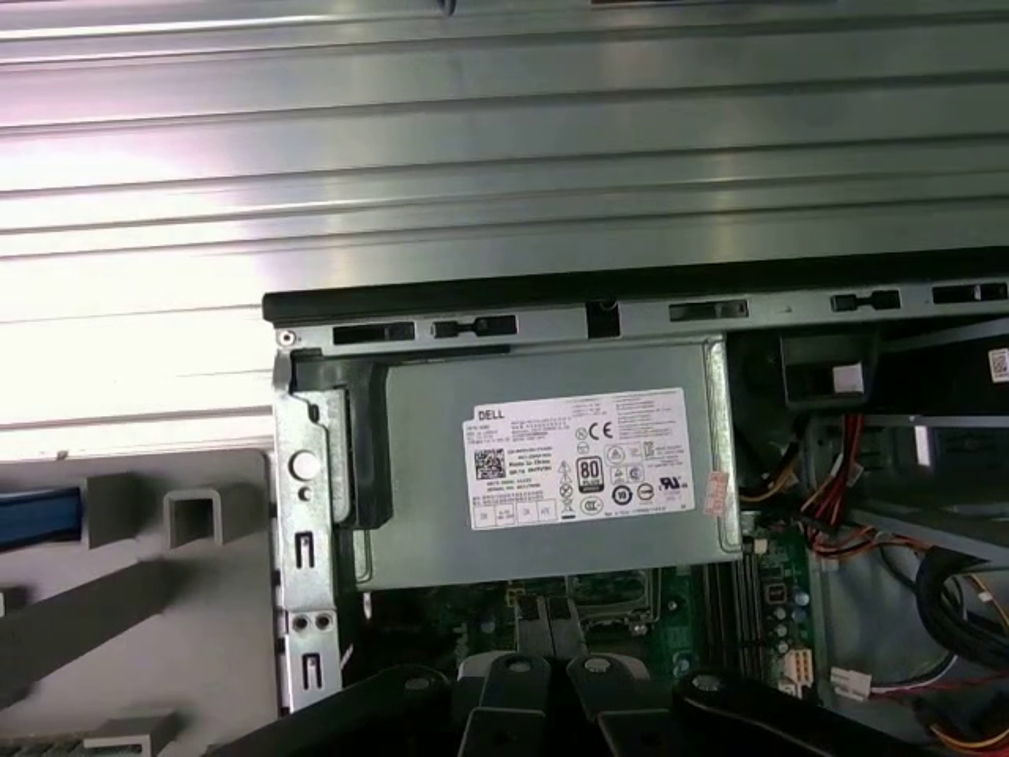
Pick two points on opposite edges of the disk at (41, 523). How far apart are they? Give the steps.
True size ≈ 2.4 cm
Endpoints: (38, 492), (43, 541)
Size in pixels = √((43 − 38)² + (541 − 492)²) = 49 px
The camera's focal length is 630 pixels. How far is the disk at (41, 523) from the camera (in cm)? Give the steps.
Depth = focal length × true size / size in pixels = 630 × 2.4 / 49 = 30.9 cm
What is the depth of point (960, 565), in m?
0.304
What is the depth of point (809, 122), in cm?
38.5
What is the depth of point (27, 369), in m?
0.367
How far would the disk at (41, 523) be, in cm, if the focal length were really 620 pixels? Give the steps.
Depth = focal length × true size / size in pixels = 620 × 2.4 / 49 = 30.4 cm
